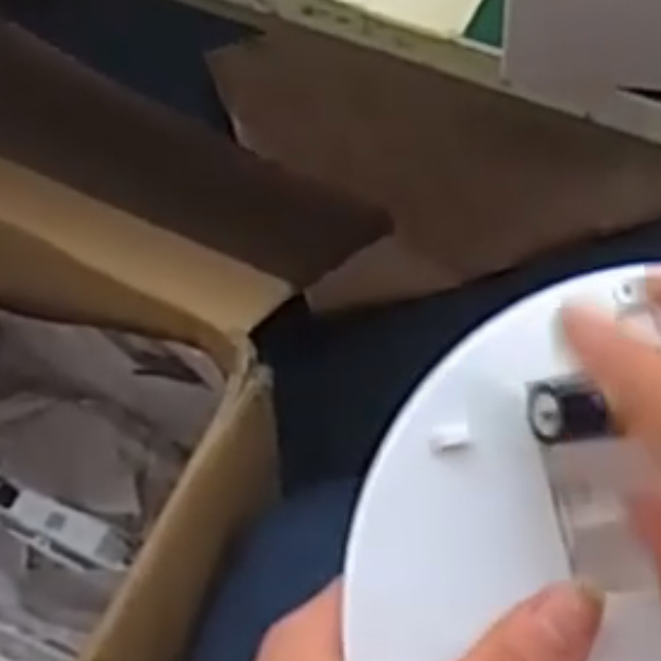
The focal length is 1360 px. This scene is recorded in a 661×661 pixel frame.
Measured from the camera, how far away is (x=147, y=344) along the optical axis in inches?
23.20

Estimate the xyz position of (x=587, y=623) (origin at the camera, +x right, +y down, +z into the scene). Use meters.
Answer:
(0.052, 0.059, 0.272)

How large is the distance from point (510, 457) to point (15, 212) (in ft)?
1.094

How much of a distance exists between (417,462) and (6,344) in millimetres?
459

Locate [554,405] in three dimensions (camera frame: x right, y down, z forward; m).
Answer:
(0.047, 0.016, 0.283)

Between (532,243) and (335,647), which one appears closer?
(335,647)

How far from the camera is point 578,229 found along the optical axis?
1.283 metres

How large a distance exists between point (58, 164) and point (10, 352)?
0.334 feet

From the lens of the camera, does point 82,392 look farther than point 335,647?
Yes

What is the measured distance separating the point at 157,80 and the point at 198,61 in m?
0.047

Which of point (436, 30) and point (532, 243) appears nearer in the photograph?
point (436, 30)

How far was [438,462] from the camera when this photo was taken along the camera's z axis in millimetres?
288

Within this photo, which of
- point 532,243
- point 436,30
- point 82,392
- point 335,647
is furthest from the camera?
point 532,243

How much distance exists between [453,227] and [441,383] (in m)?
1.045

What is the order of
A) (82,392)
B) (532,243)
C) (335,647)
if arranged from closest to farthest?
(335,647), (82,392), (532,243)

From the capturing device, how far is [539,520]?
0.945 feet

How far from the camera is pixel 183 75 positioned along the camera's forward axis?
52.87 inches

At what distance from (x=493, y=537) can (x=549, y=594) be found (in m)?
0.019

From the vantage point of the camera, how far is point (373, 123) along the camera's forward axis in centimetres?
132.1

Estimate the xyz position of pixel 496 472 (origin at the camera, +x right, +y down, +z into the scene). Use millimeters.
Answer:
(35, 30, 289)

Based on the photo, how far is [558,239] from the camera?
1.285 m

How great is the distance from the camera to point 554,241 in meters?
1.286

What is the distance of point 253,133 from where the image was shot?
4.467 ft
